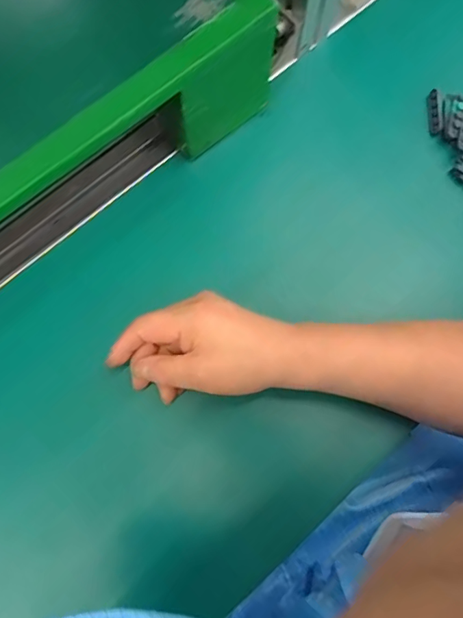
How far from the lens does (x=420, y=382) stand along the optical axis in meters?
0.325

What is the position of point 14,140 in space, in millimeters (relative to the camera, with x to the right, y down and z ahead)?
(-228, -177, 511)

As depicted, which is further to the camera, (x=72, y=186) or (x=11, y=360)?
(x=11, y=360)

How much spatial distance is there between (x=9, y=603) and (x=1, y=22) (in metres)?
0.878

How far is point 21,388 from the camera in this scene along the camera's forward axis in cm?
86.9

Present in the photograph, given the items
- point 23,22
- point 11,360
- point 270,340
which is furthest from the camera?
point 11,360

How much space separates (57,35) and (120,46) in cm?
6.9

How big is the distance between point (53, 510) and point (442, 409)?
2.632 feet

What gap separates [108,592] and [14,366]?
45.3 centimetres

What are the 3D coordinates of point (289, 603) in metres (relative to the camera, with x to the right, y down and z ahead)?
(0.046, 0.232, 0.384)

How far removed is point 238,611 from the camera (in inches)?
15.43

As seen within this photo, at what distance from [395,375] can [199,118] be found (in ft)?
0.795

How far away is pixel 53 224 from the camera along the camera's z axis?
420 mm

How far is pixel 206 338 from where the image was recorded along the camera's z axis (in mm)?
317

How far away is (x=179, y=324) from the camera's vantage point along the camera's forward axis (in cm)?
32.1

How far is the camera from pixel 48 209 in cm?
41.1

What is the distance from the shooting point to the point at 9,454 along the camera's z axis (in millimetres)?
855

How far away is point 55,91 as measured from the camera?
51.5cm

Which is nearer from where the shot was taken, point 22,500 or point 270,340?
point 270,340

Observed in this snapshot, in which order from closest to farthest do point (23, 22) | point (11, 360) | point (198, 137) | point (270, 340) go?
point (270, 340)
point (198, 137)
point (23, 22)
point (11, 360)

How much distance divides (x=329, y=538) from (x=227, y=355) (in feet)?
0.619

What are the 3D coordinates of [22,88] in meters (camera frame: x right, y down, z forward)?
(-0.214, -0.226, 0.498)

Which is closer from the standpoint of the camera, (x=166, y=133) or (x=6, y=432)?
(x=166, y=133)
